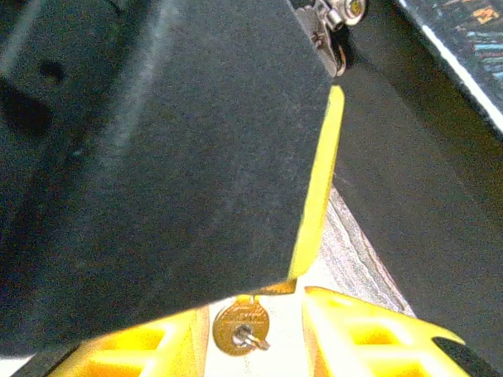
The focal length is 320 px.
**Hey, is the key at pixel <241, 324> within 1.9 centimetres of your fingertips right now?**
Yep.

